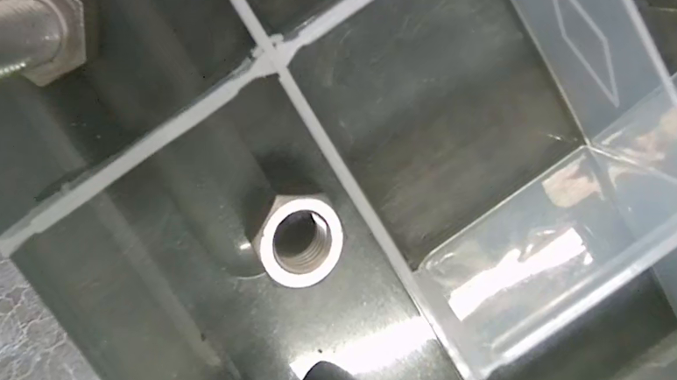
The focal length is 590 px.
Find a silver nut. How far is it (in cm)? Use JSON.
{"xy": [299, 234], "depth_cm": 15.9}
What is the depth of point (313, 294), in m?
0.169
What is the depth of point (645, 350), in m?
0.183
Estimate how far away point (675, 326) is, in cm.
18.3
